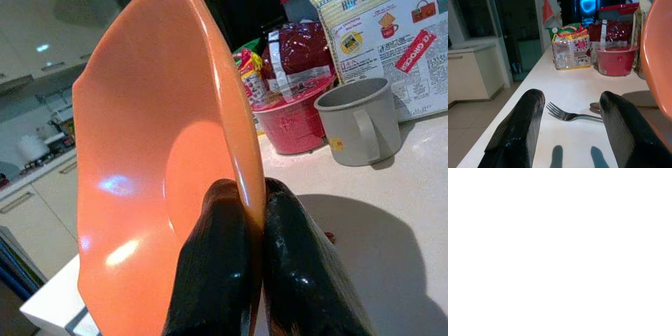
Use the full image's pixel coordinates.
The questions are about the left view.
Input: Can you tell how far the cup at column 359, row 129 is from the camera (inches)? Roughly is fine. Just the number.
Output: 12
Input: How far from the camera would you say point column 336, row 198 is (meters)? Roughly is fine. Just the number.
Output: 0.29
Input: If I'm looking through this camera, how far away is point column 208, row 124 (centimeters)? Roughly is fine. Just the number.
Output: 17
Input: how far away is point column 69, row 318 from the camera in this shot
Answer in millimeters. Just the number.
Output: 302
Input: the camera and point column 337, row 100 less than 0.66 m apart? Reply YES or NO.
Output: YES
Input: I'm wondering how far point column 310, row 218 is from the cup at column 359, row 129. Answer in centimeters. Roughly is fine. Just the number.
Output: 27
